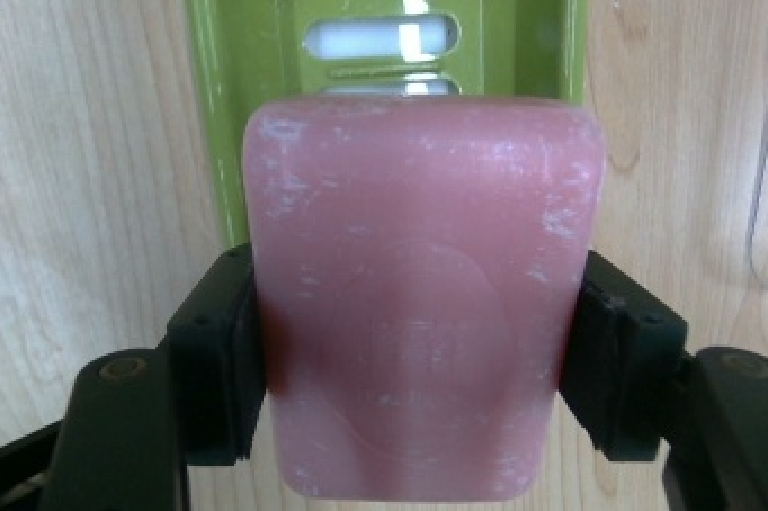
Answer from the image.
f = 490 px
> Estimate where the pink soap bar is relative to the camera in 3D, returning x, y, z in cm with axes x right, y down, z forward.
0.5, -0.8, 6.0
